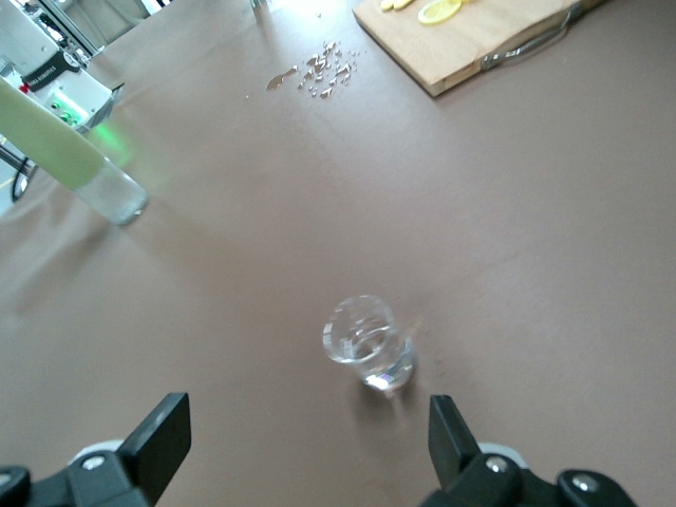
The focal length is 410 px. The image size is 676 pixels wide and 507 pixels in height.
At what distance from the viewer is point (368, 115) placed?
51.1 centimetres

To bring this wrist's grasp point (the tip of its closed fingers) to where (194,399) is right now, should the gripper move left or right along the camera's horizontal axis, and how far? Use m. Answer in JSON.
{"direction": "left", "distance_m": 0.121}

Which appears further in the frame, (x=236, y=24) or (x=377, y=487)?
(x=236, y=24)

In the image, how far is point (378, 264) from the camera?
0.37 metres

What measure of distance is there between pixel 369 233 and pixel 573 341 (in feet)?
0.64

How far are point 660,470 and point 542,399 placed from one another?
6.1 centimetres

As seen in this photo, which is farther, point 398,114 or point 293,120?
point 293,120

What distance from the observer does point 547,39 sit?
443 mm

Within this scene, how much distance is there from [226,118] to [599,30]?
0.54 m

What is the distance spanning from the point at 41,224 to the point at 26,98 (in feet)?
1.17

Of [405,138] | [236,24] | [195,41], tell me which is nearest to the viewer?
[405,138]

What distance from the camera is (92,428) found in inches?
15.92

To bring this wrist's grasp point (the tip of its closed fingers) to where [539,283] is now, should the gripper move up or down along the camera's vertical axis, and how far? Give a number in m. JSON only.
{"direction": "up", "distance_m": 0.039}

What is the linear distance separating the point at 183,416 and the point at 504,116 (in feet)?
1.28

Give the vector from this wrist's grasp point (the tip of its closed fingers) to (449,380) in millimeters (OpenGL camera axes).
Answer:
(85, -26, -116)

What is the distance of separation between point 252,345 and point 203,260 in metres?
0.16

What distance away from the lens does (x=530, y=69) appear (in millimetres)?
429

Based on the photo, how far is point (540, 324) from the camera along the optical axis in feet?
0.90

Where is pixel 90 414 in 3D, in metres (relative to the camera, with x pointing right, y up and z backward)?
(-0.258, -0.164, -0.417)

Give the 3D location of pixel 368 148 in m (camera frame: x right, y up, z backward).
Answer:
(0.032, 0.123, -0.471)

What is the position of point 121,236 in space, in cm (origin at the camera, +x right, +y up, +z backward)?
(-32.9, 2.9, -61.1)

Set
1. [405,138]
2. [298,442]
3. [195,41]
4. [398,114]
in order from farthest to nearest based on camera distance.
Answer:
[195,41]
[398,114]
[405,138]
[298,442]

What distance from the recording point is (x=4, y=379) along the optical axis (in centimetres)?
52.3

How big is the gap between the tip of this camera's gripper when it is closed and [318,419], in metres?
0.15

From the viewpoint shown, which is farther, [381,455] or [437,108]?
[437,108]

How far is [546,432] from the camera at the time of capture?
9.37 inches

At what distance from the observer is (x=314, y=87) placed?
618mm
